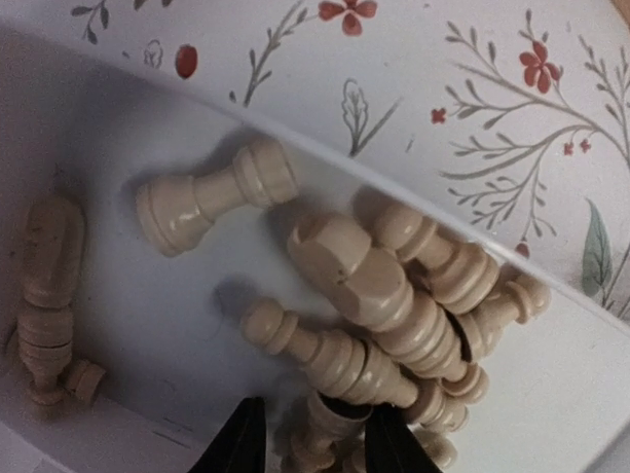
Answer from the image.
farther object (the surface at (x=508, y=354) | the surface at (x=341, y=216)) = surface at (x=508, y=354)
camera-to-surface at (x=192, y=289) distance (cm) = 8.3
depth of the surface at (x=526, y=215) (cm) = 7.9
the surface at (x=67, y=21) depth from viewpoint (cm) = 6.5
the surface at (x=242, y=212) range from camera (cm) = 7.8
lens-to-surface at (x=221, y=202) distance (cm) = 7.2
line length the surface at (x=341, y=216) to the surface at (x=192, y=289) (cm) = 4.2
